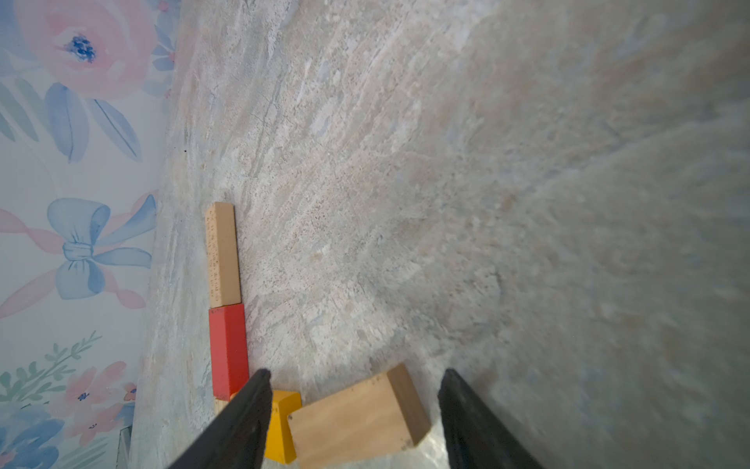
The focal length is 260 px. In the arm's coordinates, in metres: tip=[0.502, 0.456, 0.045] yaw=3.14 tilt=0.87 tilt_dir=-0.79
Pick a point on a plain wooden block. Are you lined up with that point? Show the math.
Plain wooden block: at (220, 213)
Where the gripper would land, going straight down: (377, 374)
Error right in the picture ≈ -0.149 m
Error up in the picture ≈ 0.076 m
Picture right, in the arm's axes = (cos(yaw), sin(yaw)) = (cos(3.14), sin(3.14)) = (-1.000, 0.002)
Picture up, in the arm's axes = (-sin(yaw), cos(yaw)) = (-0.002, -1.000)
Move = error right × picture right + error up × picture up = -0.149 × (-1.000, 0.002) + 0.076 × (-0.002, -1.000) = (0.149, -0.076) m
New position = tip + move = (0.502, 0.456) + (0.149, -0.076) = (0.651, 0.380) m
Distance to move = √(0.149² + (-0.076)²) = 0.167 m
Lined up (within 0.02 m)? 0.167 ≥ 0.02, so no
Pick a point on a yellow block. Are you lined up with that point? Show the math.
Yellow block: at (287, 401)
Where the gripper would land, going straight down: (377, 374)
Error right in the picture ≈ -0.066 m
Error up in the picture ≈ -0.031 m
Picture right, in the arm's axes = (cos(yaw), sin(yaw)) = (cos(3.14), sin(3.14)) = (-1.000, 0.002)
Picture up, in the arm's axes = (-sin(yaw), cos(yaw)) = (-0.002, -1.000)
Move = error right × picture right + error up × picture up = -0.066 × (-1.000, 0.002) + (-0.031) × (-0.002, -1.000) = (0.066, 0.031) m
New position = tip + move = (0.502, 0.456) + (0.066, 0.031) = (0.568, 0.487) m
Distance to move = √(0.066² + 0.031²) = 0.073 m
Lined up (within 0.02 m)? 0.073 ≥ 0.02, so no
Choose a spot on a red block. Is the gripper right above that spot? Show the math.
Red block: at (230, 373)
Where the gripper would land, going straight down: (377, 374)
Error right in the picture ≈ -0.127 m
Error up in the picture ≈ -0.030 m
Picture right, in the arm's axes = (cos(yaw), sin(yaw)) = (cos(3.14), sin(3.14)) = (-1.000, 0.002)
Picture up, in the arm's axes = (-sin(yaw), cos(yaw)) = (-0.002, -1.000)
Move = error right × picture right + error up × picture up = -0.127 × (-1.000, 0.002) + (-0.030) × (-0.002, -1.000) = (0.127, 0.030) m
New position = tip + move = (0.502, 0.456) + (0.127, 0.030) = (0.629, 0.486) m
Distance to move = √(0.127² + 0.030²) = 0.130 m
Lined up (within 0.02 m)? 0.130 ≥ 0.02, so no
